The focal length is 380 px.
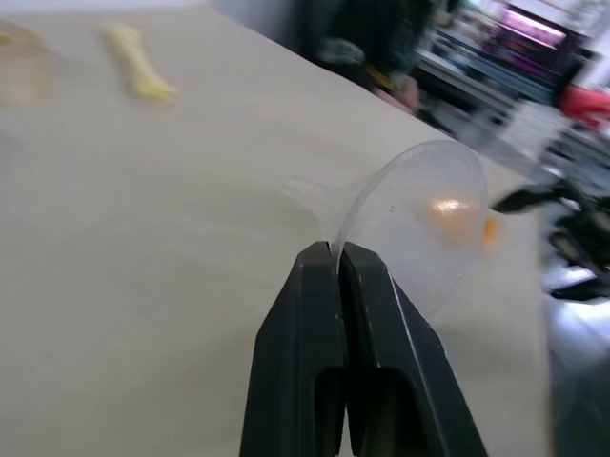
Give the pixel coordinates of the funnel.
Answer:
(418,223)

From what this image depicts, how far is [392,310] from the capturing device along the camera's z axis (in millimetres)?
67

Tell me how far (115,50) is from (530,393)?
0.59 metres

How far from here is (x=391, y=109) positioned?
0.81 m

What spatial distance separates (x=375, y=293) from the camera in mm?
70

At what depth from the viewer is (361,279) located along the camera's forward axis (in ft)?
0.24

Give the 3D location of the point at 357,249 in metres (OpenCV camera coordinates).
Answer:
(0.012, 0.005, 0.086)

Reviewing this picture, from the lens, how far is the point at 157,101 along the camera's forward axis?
1.414 feet

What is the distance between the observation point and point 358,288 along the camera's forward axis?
0.234 ft

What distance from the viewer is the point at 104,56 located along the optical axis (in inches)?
17.92

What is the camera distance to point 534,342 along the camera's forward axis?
362 millimetres

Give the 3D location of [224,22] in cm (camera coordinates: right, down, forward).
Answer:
(-17.1, -44.4, 79.7)
